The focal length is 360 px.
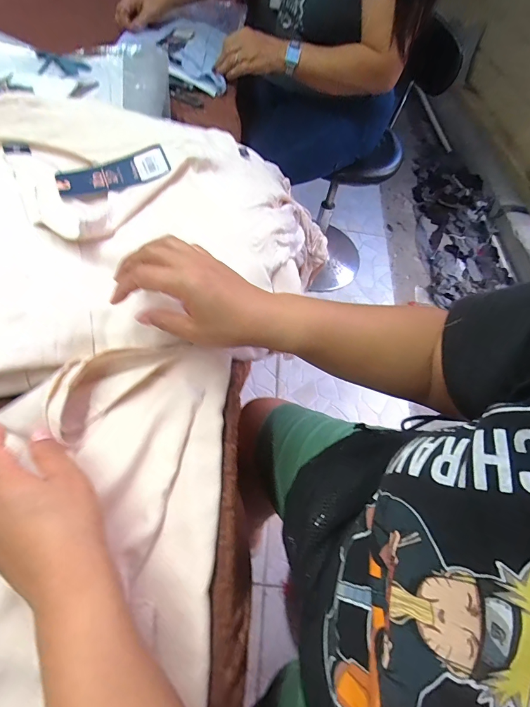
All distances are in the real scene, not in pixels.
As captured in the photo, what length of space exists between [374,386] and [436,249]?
1488mm

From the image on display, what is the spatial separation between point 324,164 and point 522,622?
3.873ft

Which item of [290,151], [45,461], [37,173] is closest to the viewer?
[45,461]

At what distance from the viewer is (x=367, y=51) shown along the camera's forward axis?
2.361 feet

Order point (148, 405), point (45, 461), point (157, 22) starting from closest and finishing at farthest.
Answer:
point (45, 461) < point (148, 405) < point (157, 22)

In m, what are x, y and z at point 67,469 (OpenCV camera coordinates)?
(-0.134, 0.078, 0.243)

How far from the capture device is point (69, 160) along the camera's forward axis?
0.401 metres

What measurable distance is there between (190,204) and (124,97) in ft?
0.930

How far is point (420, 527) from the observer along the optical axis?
212 mm

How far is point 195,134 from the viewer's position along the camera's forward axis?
454 mm

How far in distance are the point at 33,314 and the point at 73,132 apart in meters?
0.244

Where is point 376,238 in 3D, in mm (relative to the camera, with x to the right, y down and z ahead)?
(495, -509, 1586)

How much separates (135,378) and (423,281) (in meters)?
1.394

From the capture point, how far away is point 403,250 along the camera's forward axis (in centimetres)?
158.3

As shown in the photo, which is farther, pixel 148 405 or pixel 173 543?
pixel 148 405

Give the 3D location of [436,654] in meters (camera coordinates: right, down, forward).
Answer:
(0.088, 0.153, 0.183)

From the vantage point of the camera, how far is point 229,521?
0.316m

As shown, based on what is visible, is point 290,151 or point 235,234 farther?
point 290,151

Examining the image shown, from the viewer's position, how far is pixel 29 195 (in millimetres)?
360

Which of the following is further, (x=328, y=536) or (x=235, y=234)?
(x=235, y=234)

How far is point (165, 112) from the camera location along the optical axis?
548 millimetres

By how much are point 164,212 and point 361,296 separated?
1.104m

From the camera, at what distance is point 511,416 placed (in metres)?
0.189
